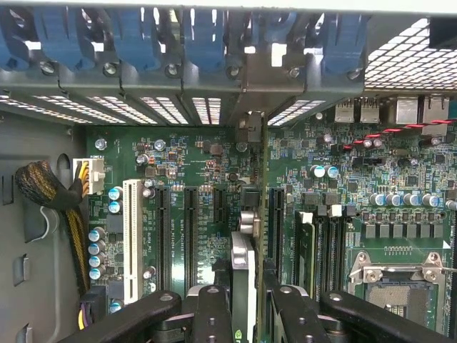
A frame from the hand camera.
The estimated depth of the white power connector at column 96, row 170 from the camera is 19 cm.
